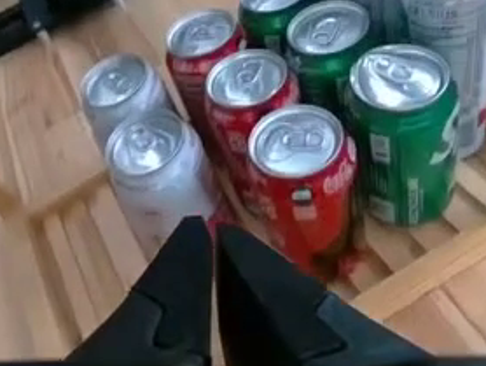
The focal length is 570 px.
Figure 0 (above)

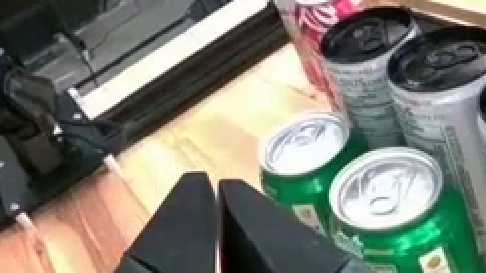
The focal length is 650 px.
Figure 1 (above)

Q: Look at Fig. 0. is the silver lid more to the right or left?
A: Right
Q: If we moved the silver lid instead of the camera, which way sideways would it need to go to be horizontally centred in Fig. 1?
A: Left
